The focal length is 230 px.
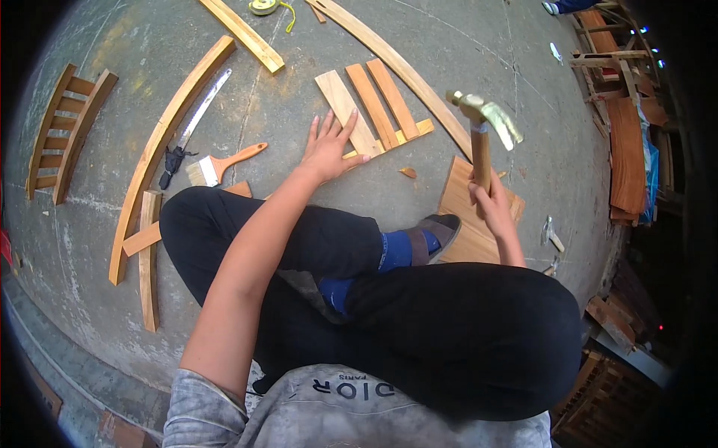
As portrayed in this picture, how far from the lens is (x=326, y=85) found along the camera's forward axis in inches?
16.70

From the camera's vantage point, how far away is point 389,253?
17.33 inches

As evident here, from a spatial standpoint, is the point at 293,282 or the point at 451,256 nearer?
the point at 293,282

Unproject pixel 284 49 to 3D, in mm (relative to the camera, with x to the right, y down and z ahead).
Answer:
(-161, -408, 402)

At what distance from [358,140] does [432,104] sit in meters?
0.237

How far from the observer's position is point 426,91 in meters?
0.500

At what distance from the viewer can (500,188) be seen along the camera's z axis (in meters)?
0.356

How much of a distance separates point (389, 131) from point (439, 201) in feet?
0.745

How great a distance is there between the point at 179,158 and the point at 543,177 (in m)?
1.230

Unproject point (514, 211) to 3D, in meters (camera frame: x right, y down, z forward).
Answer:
(0.545, -0.047, 0.643)

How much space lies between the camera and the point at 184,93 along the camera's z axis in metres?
0.325

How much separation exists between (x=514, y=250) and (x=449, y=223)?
0.183 metres

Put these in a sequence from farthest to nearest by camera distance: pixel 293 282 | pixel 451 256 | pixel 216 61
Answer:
pixel 451 256 > pixel 293 282 > pixel 216 61

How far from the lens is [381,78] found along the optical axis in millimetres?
453

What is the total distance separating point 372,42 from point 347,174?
1.162ft

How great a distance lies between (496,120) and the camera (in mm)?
219

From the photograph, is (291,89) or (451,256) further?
(451,256)

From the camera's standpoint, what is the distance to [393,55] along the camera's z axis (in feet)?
1.499

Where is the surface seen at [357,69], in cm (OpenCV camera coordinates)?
(0.7, -35.0, 43.1)

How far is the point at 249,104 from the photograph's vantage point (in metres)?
0.411

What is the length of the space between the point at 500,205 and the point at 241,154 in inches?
20.13

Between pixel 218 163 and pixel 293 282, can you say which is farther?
pixel 293 282

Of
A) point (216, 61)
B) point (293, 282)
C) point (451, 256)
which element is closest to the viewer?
point (216, 61)
